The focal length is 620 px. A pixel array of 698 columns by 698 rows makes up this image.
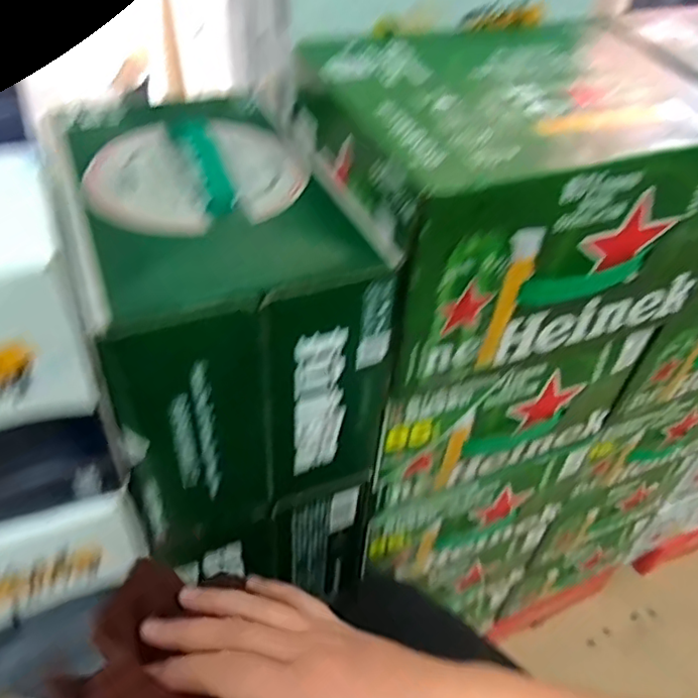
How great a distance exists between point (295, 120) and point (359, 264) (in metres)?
0.185

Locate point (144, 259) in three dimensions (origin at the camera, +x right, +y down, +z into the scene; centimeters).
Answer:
(-11.2, -4.9, 34.3)

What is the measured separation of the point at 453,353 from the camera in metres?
0.426

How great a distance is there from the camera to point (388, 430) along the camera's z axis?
47.7 centimetres

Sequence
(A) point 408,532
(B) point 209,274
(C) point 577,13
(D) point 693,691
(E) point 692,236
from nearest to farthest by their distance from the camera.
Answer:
(B) point 209,274 → (E) point 692,236 → (C) point 577,13 → (A) point 408,532 → (D) point 693,691

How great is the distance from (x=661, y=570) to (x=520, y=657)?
14.27 inches

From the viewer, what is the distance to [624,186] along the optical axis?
14.93 inches

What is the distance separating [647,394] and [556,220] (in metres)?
0.373

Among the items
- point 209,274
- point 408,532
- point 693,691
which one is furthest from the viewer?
point 693,691

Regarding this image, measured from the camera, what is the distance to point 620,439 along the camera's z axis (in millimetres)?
733

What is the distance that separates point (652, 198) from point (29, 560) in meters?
0.445

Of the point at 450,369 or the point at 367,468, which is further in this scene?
the point at 367,468

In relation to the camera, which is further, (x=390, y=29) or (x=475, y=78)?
(x=390, y=29)

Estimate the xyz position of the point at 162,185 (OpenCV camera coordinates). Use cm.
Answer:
(-11.9, -10.5, 39.8)

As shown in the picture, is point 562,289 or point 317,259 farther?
point 562,289

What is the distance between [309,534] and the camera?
523 mm

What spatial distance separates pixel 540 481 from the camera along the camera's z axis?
26.57 inches

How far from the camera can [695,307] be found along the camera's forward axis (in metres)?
0.559

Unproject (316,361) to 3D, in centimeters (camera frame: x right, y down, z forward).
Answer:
(-2.0, 0.8, 38.0)

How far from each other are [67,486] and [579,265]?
0.342 meters

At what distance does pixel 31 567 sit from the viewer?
0.377 metres

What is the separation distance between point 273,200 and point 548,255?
6.95 inches

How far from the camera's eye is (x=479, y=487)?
2.040 feet
